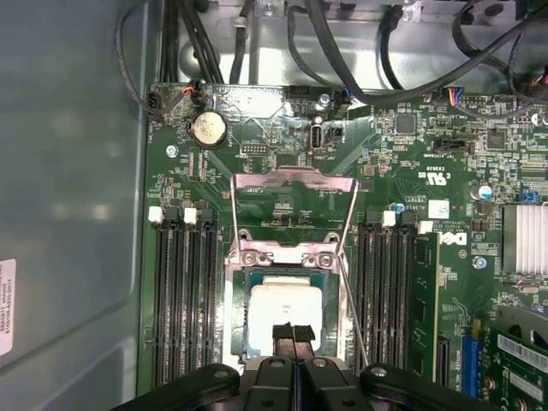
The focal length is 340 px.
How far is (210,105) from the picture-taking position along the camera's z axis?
0.215 m

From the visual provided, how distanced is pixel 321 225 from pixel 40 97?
155mm

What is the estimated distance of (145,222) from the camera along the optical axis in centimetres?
21.1

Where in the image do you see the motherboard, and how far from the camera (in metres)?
(428, 154), 0.214 metres

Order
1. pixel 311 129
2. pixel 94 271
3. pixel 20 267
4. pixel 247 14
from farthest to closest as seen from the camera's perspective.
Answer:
pixel 247 14, pixel 311 129, pixel 94 271, pixel 20 267

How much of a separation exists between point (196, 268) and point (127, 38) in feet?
0.450

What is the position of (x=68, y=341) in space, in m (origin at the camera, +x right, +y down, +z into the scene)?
(-0.087, 0.056, 0.142)

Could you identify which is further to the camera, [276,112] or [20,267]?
[276,112]

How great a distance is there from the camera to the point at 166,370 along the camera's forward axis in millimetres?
208

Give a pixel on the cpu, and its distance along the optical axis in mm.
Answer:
(282, 306), 203 mm

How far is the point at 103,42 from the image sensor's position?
0.159 meters

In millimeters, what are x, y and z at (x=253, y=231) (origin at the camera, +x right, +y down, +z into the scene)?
(-13, 14, 213)

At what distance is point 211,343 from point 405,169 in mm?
164

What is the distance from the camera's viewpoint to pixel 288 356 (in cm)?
12.6

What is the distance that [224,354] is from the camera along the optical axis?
8.26 inches

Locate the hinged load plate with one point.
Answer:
[295, 178]

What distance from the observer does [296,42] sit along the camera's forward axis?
0.229m

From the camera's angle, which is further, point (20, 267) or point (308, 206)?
point (308, 206)

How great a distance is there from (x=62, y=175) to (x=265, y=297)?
0.410ft

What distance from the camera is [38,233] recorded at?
4.75 inches
